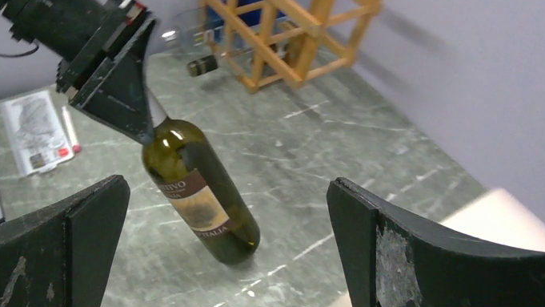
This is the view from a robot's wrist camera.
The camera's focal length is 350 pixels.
(1) Would you mind estimating how wide the wine bottle seen at [181, 162] is, in centimetres?
Solution: Something like 6.8 cm.
(2) Please tell me the depth of the rack as seen from the camera. (Unit: centimetres)
Solution: Looks like 48.9 cm.
